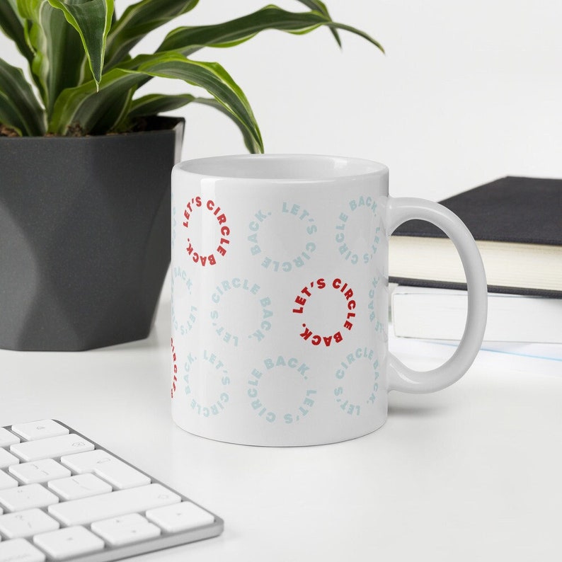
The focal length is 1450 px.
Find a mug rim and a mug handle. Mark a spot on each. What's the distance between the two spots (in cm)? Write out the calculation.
Mug rim: pixel (248, 175), depth ≈ 57.8 cm
Mug handle: pixel (474, 296), depth ≈ 54.5 cm
Offset in the image plane ≈ 9.8 cm
Depth offset = 57.8 − 54.5 = 3.3 cm
Total distance = √(offset in the image plane² + depth offset²) = √(9.8² + 3.3²) = 10.3 cm
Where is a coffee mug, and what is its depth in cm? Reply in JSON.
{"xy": [294, 299], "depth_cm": 51.8}
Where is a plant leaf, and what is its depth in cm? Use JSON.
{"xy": [248, 29], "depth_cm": 65.1}
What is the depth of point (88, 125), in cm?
64.7
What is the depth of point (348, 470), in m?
0.511
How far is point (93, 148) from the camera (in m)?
0.626
